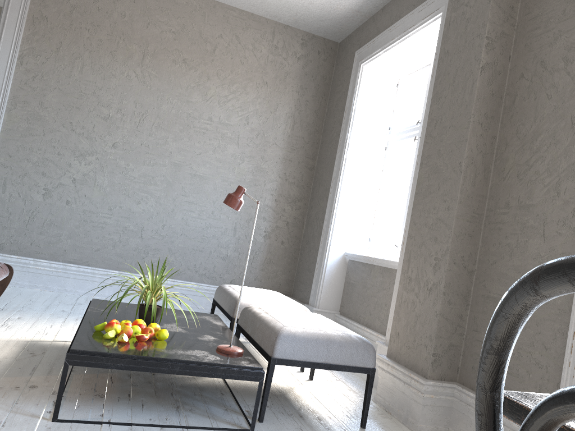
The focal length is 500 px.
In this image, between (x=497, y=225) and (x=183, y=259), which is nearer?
(x=497, y=225)

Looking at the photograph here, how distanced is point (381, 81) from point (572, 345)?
3.53 metres

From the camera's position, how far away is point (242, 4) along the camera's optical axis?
17.5 feet

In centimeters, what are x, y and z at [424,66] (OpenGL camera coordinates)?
(107, 139, -464)

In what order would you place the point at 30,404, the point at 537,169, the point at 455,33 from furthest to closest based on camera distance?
the point at 455,33 → the point at 537,169 → the point at 30,404

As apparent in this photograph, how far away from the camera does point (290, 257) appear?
18.5 ft

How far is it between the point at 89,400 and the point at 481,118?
2502 millimetres

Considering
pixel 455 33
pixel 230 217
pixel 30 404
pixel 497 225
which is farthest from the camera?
pixel 230 217

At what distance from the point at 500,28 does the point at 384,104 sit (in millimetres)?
2216

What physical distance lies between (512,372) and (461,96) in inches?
61.6

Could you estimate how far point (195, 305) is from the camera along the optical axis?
5.27 meters

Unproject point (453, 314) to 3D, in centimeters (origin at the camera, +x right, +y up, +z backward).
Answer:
(81, -55, -278)

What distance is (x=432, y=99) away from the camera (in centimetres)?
325

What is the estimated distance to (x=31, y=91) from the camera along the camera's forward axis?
4.76m

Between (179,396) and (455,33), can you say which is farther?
(455,33)

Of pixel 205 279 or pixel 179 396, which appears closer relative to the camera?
pixel 179 396

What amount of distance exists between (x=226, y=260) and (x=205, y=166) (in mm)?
1027

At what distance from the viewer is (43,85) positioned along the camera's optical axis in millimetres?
4795

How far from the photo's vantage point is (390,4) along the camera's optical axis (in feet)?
15.3

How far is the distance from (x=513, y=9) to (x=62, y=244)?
436 cm

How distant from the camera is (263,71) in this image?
18.1ft

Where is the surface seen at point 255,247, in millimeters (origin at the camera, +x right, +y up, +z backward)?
(-595, -351, -5508)

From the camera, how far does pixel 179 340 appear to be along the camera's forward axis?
8.29 ft
